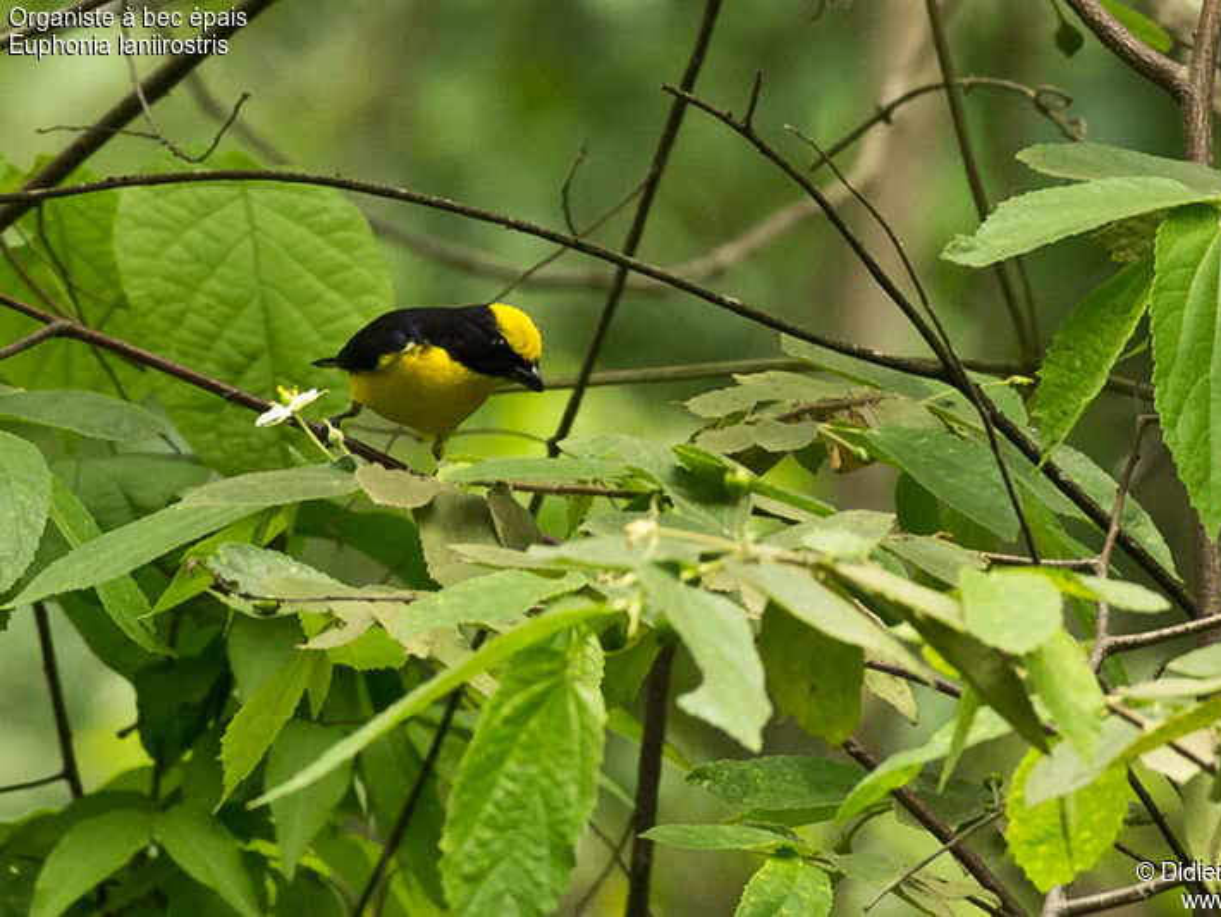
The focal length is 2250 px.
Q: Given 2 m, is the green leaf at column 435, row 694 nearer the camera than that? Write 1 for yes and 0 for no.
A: 1
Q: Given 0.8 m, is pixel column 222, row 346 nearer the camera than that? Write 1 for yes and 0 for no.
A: 0
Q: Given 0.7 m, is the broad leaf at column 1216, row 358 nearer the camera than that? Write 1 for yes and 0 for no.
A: 0
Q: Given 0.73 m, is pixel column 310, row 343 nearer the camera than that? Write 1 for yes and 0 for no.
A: 0
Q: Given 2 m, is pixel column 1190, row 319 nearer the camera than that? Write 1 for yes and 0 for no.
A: 1
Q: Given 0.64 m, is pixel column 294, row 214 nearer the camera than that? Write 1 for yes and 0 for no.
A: 0
